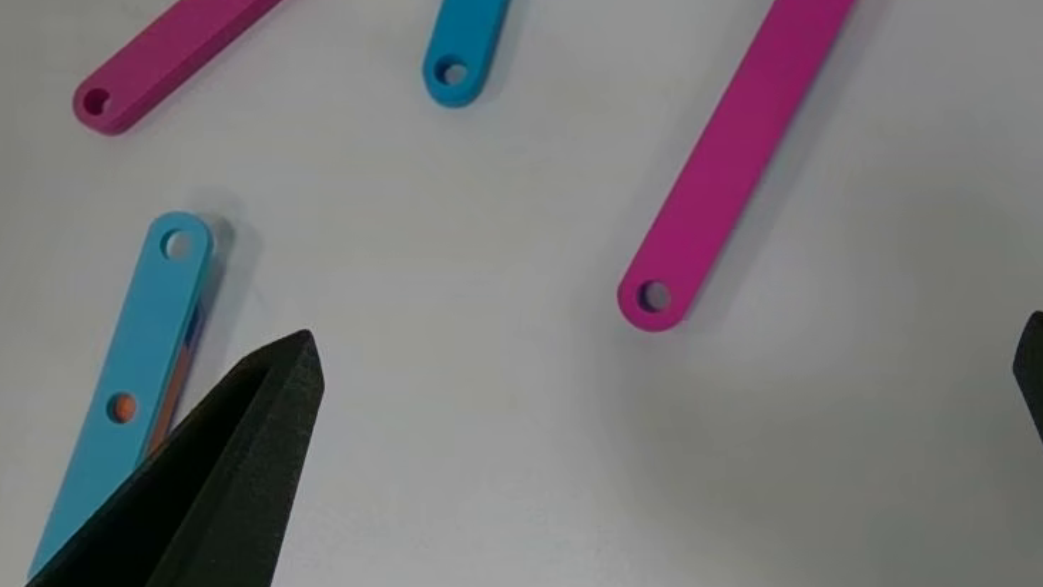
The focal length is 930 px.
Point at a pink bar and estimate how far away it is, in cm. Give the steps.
Pixel: (683, 244)
Opposite edges: (716, 108), (778, 142)
Apparent span = √((778 − 716)² + (142 − 108)²) = 71 px
True span ≈ 1.9 cm
Distance from the camera = focal length × true span ÷ apparent span = 930 × 1.9 ÷ 71 = 24.9 cm
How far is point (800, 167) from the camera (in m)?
0.265
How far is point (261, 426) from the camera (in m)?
0.103
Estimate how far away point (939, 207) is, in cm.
25.8
